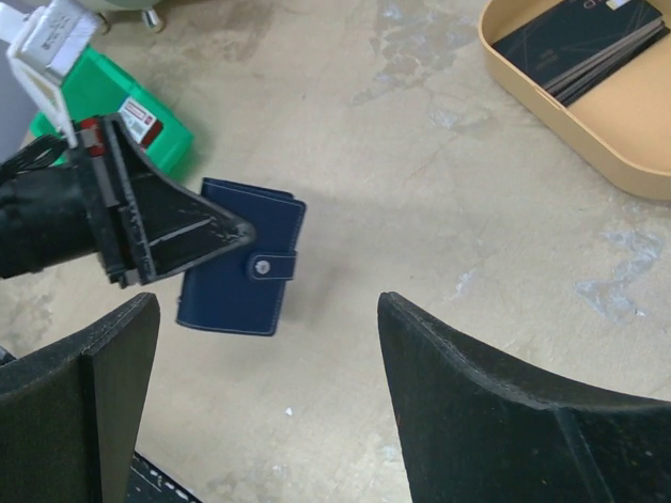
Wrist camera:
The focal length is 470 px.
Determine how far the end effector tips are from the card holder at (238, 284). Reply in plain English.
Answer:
Approximately 18.3 cm.
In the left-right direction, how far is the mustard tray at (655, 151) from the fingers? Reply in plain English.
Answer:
Approximately 24.0 cm to the right.
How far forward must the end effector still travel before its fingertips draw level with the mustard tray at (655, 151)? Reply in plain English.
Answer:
Estimated 14.7 cm.
